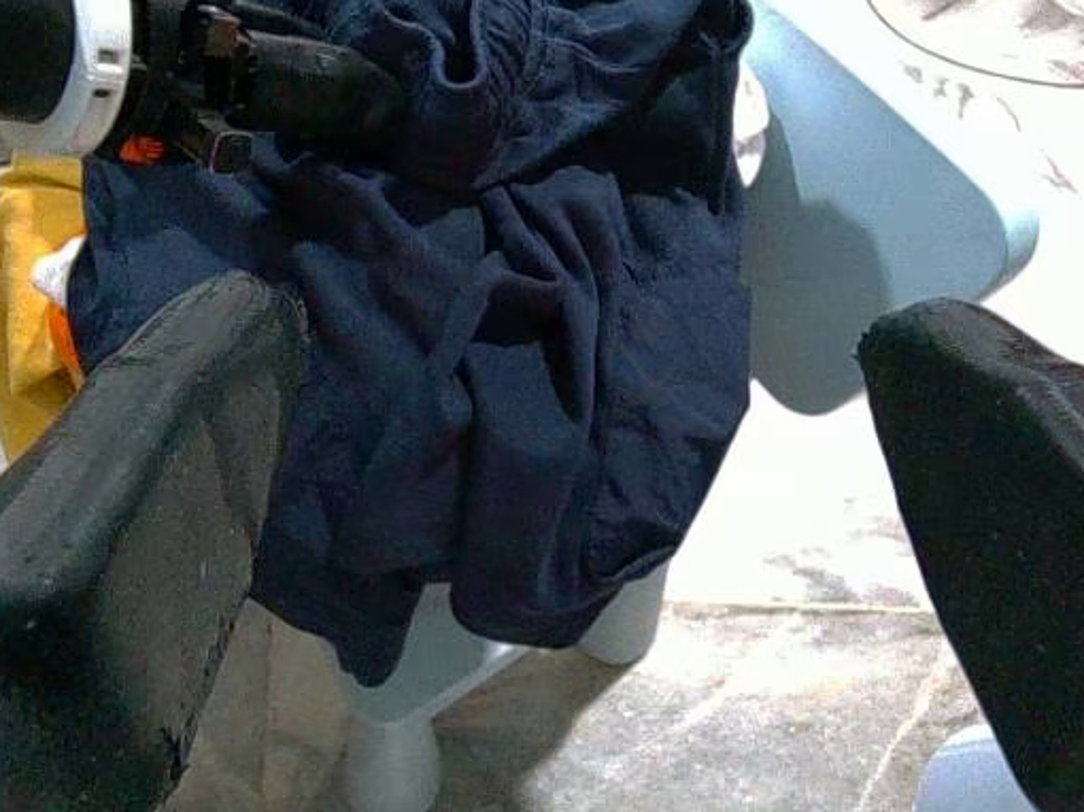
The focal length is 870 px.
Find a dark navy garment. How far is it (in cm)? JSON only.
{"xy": [523, 402], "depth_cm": 28.2}
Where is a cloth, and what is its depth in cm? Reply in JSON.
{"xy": [37, 196], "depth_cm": 36.2}
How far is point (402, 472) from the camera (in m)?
0.27
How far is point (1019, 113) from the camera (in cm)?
139.6
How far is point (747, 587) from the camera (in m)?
0.88
